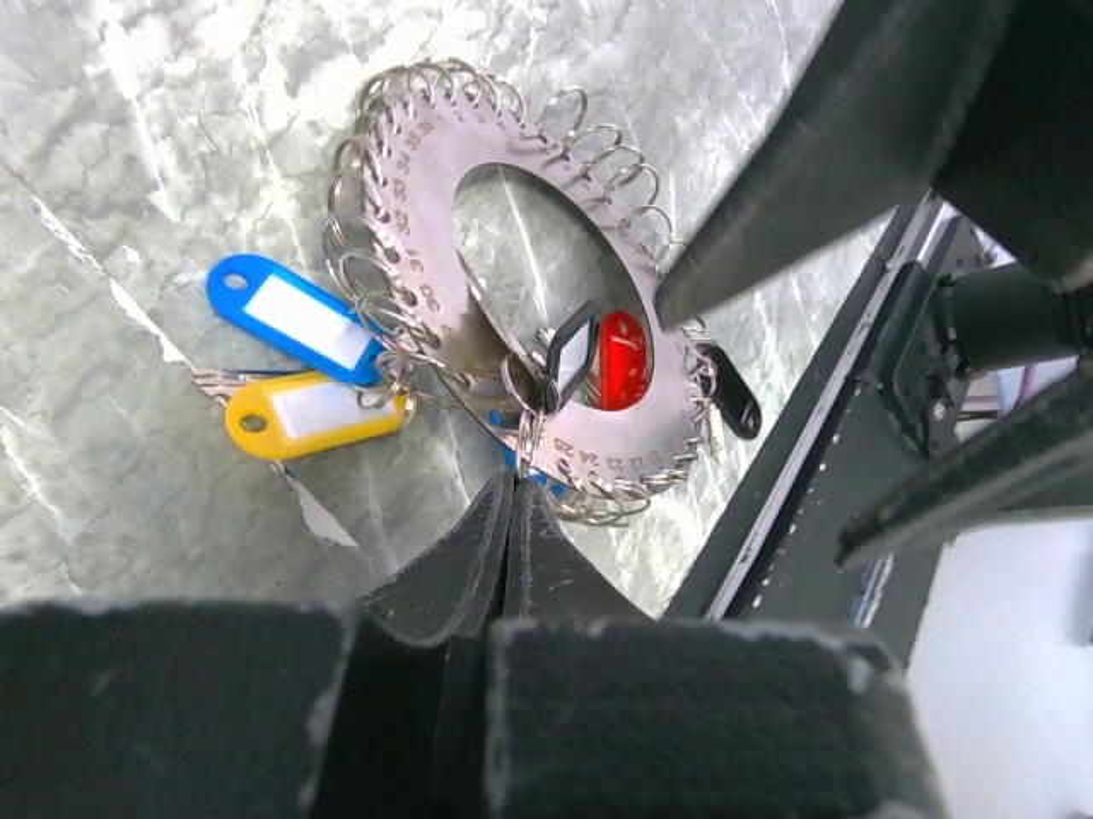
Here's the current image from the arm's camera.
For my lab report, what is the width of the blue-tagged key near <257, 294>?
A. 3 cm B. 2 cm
B

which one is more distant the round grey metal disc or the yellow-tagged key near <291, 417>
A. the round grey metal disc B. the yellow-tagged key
A

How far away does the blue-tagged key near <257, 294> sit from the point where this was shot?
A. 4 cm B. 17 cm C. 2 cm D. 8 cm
B

